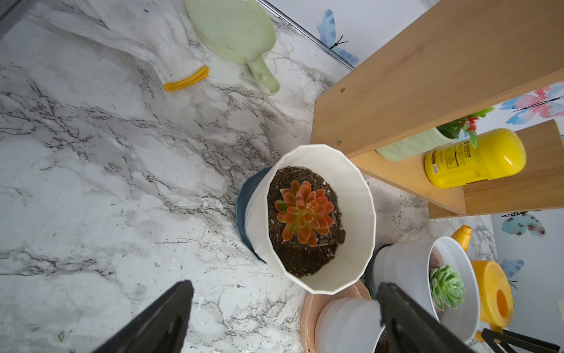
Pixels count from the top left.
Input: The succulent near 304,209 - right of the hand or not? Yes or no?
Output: yes
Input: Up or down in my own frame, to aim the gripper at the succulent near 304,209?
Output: To aim directly at the succulent near 304,209, the end effector must shift, in its own frame, down.
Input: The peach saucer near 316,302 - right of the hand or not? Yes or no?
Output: yes
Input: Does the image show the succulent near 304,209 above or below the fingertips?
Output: The succulent near 304,209 appears above the fingertips in the image.
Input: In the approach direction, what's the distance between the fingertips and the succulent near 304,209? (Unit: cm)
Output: 11.0 centimetres more.
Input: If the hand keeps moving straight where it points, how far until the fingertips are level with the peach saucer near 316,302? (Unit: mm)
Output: Looks like 128 millimetres.
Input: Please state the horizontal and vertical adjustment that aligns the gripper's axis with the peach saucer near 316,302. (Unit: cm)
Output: Move the gripper 4.8 centimetres right and 20.3 centimetres down.
